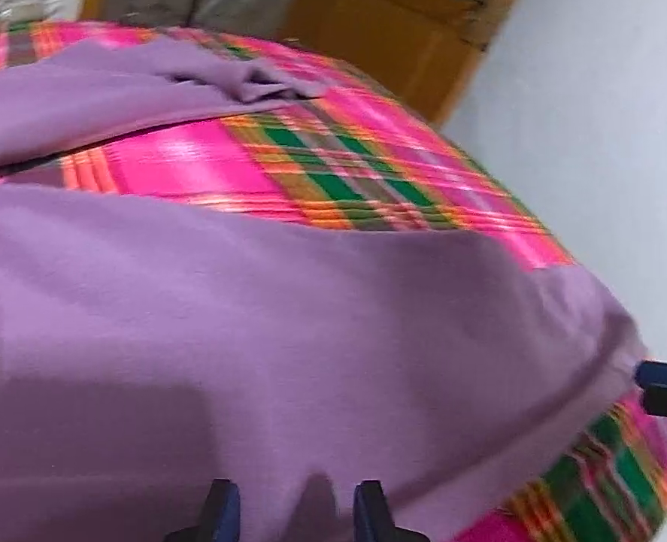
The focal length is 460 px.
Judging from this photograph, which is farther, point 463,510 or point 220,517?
point 463,510

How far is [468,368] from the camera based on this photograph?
221 mm

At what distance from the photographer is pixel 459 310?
0.25 meters

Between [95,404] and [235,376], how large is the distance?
54 mm

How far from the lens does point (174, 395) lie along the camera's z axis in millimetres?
150

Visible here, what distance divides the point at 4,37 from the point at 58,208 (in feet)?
1.36

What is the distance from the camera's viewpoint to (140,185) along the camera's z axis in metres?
0.24

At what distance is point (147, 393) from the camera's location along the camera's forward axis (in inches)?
5.77

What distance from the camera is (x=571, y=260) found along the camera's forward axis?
1.474ft

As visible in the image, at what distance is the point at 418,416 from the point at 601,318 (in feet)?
0.87

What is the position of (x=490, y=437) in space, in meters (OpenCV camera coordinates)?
(0.073, 0.073, 0.194)

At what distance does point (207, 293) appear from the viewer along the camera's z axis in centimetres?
19.2

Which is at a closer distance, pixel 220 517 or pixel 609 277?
pixel 220 517

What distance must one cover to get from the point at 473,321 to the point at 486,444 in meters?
0.08

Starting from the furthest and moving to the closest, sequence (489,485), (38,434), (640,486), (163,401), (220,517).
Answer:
(640,486) > (489,485) > (163,401) > (38,434) > (220,517)

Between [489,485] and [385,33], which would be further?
[385,33]

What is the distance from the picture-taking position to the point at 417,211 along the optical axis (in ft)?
1.17

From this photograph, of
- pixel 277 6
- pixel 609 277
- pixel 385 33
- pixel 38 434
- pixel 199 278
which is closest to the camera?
pixel 38 434

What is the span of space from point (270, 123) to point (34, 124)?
0.21 m

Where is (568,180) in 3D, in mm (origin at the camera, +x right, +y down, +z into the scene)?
(588, -255, 1055)

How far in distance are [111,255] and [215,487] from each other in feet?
0.41

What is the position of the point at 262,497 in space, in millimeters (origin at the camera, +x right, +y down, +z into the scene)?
(-22, 71, 133)

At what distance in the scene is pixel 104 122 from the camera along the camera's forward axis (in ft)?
0.84
